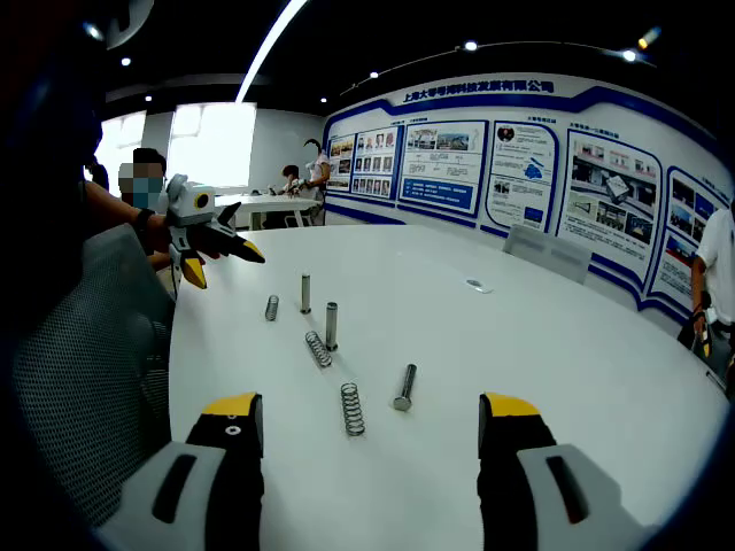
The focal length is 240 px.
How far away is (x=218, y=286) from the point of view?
38.3 cm

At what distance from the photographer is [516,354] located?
292 mm

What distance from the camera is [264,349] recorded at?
254 mm

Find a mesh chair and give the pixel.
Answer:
(80, 346)

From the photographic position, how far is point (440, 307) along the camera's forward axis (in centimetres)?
41.1

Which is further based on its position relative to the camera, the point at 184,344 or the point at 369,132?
the point at 369,132

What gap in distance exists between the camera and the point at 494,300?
1.520 feet

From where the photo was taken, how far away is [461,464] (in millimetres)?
145

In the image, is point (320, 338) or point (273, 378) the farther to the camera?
point (320, 338)

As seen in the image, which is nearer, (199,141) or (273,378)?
(273,378)

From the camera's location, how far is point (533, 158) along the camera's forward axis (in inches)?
62.13

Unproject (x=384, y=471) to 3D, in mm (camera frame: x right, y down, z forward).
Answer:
(9, 140, 141)

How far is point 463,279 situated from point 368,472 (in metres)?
0.500

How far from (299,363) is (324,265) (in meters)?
0.324

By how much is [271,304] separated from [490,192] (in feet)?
7.561

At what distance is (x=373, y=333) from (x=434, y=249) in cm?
57.6

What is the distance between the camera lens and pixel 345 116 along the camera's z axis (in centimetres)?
367.1

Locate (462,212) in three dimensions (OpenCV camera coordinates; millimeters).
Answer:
(940, -734, 2336)
